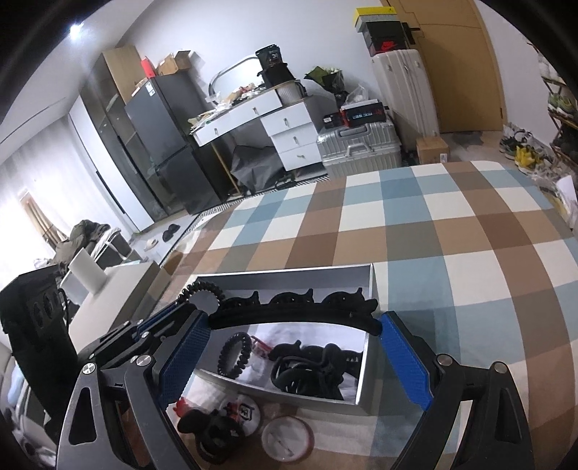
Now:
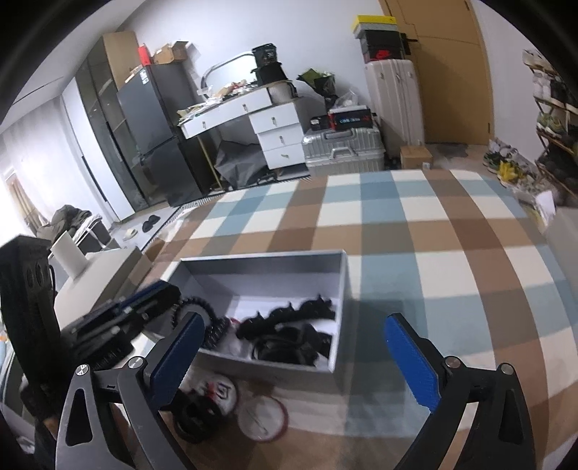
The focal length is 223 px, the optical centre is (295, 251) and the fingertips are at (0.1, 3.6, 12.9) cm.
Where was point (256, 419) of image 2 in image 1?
[280, 440]
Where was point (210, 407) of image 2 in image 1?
[232, 428]
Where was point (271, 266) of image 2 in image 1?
[291, 281]
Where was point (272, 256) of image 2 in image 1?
[291, 270]
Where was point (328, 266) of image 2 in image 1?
[353, 279]
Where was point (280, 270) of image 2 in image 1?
[302, 285]
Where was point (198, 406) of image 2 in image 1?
[221, 428]
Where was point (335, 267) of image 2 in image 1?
[362, 280]
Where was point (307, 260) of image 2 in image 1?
[328, 273]
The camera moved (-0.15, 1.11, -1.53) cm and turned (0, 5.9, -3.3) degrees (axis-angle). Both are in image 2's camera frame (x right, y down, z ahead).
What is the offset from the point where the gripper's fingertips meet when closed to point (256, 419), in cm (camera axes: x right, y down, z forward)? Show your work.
Same point in image 1: (280, 440)
Lens distortion: too large to triangulate
Estimated depth ≈ 14.2 cm
Right of the camera ≈ -3.2 cm
Down from the camera ≈ 13.7 cm
From the fingertips = (right, down, depth) - fingertips = (-3.2, 13.7, 14.2) - (0.1, 3.6, 12.9) = (-3.3, 10.1, 1.3) cm
Between the fingers? no
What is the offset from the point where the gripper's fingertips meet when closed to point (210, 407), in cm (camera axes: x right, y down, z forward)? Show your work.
Same point in image 1: (232, 428)
Lens distortion: too large to triangulate
Estimated depth ≈ 13.9 cm
Right of the camera ≈ -7.0 cm
Down from the camera ≈ 12.8 cm
From the fingertips = (right, down, depth) - fingertips = (-7.0, 12.8, 13.9) - (0.1, 3.6, 12.9) = (-7.1, 9.2, 1.0) cm
Between the fingers? no
